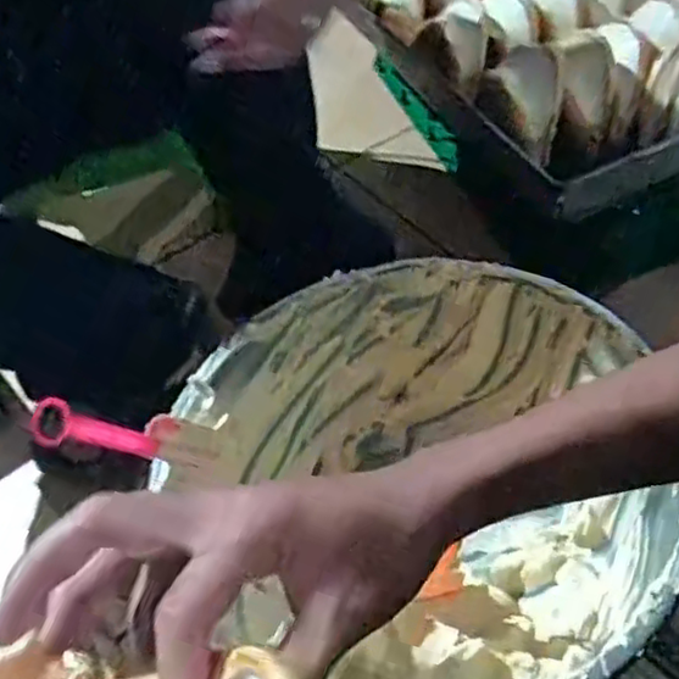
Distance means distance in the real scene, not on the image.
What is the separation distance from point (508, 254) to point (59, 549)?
85.1cm

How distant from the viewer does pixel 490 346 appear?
0.735 meters

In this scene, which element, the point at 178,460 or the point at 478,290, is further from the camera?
the point at 478,290

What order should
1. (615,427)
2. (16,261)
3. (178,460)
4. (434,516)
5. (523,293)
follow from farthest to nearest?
1. (16,261)
2. (523,293)
3. (178,460)
4. (615,427)
5. (434,516)

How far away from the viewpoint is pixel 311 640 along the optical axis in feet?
0.888

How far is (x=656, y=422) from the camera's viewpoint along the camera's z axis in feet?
1.117

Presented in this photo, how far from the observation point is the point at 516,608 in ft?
2.061

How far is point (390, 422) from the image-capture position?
788 millimetres

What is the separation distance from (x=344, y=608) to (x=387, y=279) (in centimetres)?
45.5

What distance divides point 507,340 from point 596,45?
32.5 centimetres

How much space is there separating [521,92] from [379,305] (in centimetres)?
26.1

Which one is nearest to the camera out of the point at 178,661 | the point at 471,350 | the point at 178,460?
the point at 178,661

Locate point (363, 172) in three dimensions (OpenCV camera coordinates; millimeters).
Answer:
(36, -219, 1066)

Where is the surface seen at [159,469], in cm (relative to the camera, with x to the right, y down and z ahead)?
(-13.1, 9.7, 59.1)

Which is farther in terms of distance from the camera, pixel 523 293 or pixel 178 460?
pixel 523 293

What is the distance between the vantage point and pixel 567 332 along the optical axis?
2.264 ft

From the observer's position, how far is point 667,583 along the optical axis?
47.8cm

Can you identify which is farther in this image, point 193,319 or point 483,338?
point 193,319

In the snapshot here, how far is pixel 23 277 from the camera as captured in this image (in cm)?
82.5

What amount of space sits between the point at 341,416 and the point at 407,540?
1.569 ft

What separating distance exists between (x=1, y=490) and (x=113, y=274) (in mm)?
250

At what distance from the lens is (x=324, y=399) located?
30.10 inches

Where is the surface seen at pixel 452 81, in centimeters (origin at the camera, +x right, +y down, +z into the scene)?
(12.5, -27.6, 86.1)
